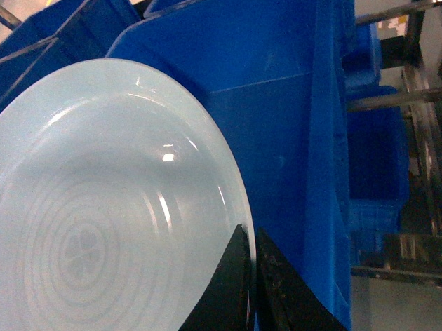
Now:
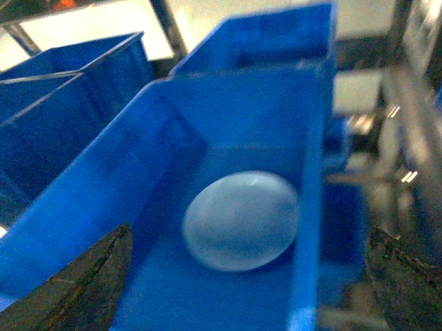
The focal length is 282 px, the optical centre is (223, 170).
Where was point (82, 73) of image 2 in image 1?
[57, 37]
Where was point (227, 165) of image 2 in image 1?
[232, 110]
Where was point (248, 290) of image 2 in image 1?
hidden
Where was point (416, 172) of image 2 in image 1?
out of view
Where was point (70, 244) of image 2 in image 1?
hidden
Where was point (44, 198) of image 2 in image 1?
hidden
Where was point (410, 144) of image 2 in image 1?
out of view
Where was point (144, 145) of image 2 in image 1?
hidden
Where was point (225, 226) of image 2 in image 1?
hidden
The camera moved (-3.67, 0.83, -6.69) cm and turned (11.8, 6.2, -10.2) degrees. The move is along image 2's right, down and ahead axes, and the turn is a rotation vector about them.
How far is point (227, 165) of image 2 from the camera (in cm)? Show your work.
Same point in image 1: (232, 110)
Lens distortion: small
Corrected for the turn = (232, 110) rotated by (-11.8, -6.2, 10.2) degrees = (207, 168)
Disparity in x = 207 - 227 = -20 px
Pixels from centre = 207 - 223 = -16 px
Depth = (focal length * move right - pixels from centre * move ahead) / disparity = (282 * (-3.67) - (-16) * (-6.69)) / (-20) = (-1034.94 - 107.04) / (-20) = -1141.98 / (-20) = 57.1 cm
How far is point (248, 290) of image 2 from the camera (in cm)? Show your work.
Same point in image 1: hidden, so can't triangulate
Depth by eye ≈ 37.4 cm
